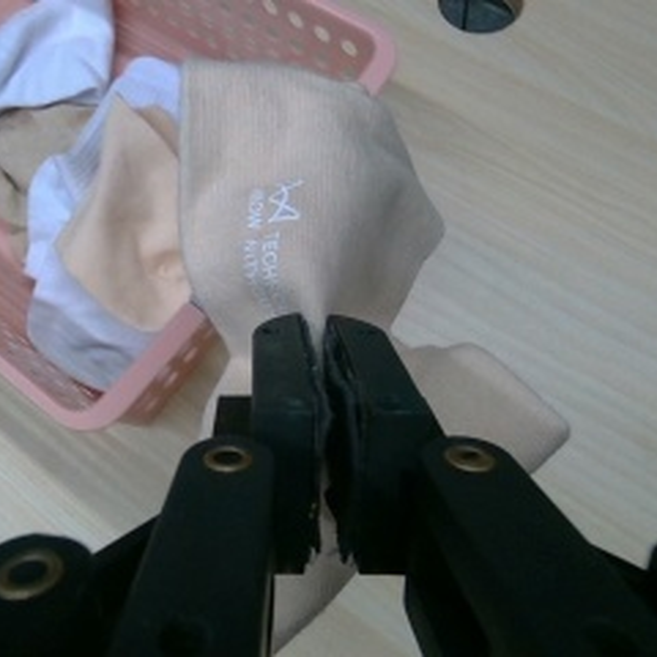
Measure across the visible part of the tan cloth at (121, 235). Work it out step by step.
True span ≈ 10.8 cm
Endpoints: (110, 111), (129, 324)
Apparent span = √((129 - 110)² + (324 - 111)²) = 214 px
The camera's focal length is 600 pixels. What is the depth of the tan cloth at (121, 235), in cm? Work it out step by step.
Depth = focal length · true span / apparent span = 600 · 10.8 / 214 = 30.3 cm
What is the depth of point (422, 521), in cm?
7.2
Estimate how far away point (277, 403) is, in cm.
7.9
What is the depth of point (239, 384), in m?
0.13
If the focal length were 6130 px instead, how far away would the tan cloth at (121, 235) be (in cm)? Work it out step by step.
Depth = focal length · true span / apparent span = 6130 · 10.8 / 214 = 309.4 cm
